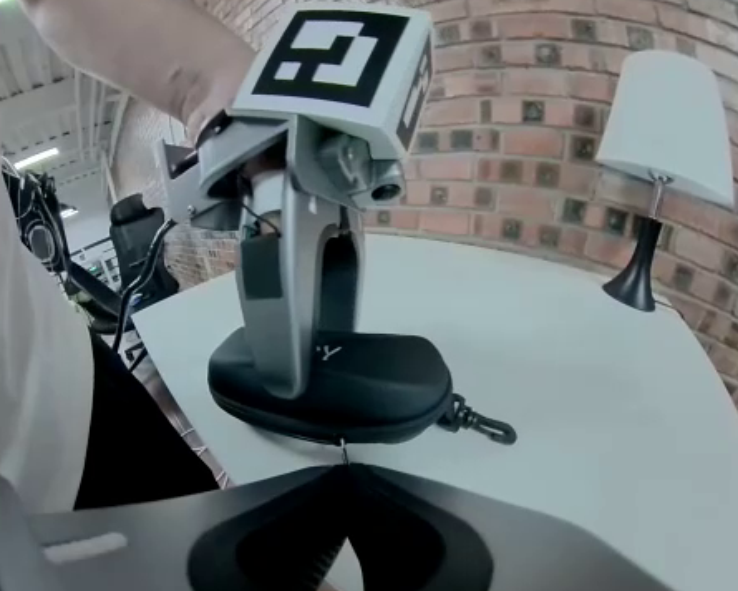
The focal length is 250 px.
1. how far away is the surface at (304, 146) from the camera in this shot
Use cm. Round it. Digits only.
9
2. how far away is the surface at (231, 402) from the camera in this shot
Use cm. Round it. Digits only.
13
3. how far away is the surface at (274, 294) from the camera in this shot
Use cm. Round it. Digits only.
10
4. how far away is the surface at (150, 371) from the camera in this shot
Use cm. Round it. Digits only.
143
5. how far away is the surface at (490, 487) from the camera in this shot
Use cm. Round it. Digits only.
11
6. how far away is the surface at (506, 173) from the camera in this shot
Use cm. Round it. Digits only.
47
